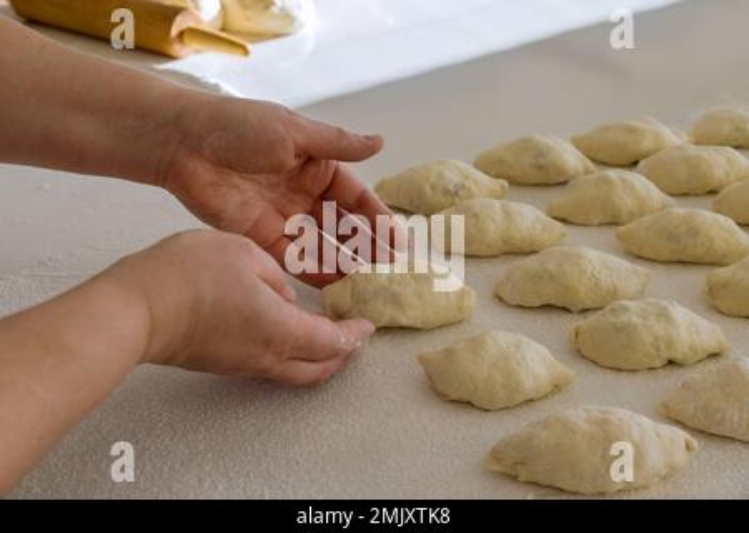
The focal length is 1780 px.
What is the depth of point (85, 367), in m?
0.855
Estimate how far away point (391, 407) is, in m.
1.011
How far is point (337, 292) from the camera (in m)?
1.097
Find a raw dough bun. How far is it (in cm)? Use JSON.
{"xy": [591, 450], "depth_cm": 94.0}
